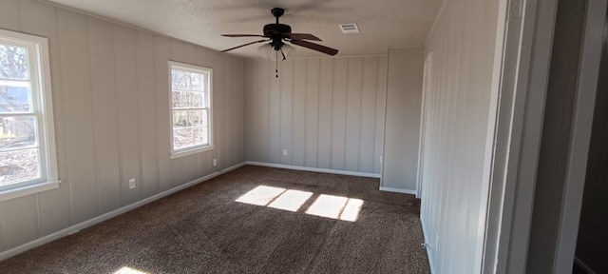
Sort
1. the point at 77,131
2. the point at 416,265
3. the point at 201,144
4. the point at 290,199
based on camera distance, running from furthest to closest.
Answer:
the point at 201,144 → the point at 290,199 → the point at 77,131 → the point at 416,265

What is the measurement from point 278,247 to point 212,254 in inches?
24.5

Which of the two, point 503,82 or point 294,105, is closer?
point 503,82

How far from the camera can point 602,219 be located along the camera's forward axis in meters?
2.21

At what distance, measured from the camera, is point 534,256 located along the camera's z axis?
822 millimetres

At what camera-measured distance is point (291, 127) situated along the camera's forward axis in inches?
243

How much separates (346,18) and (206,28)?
1723mm

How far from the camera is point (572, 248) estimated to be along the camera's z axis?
2.58 feet

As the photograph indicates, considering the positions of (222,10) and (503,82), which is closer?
(503,82)

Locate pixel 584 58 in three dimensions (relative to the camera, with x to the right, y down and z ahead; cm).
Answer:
(71, -20, 75)

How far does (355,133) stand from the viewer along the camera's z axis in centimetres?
574

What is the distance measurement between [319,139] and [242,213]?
2.65 metres

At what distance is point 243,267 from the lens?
100 inches

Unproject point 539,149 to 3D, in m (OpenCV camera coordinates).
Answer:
(0.62, 0.03, 0.78)

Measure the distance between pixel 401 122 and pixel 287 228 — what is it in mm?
2508

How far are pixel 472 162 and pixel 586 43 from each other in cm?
67

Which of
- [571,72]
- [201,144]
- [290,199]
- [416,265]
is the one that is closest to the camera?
[571,72]

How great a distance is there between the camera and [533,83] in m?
0.77

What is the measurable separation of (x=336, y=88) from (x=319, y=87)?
1.13 ft

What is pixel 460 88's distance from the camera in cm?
170

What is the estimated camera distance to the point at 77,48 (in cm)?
312

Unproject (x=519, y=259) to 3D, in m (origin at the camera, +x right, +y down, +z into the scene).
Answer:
(0.59, 0.33, 0.81)
